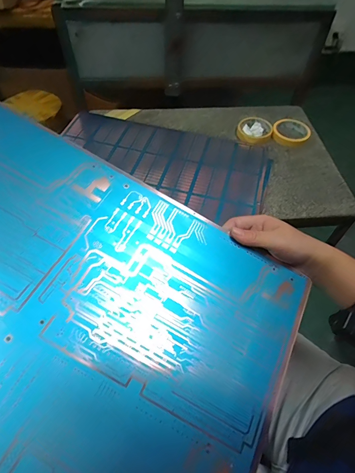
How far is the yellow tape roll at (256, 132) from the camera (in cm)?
80.7
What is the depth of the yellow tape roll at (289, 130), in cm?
82.2
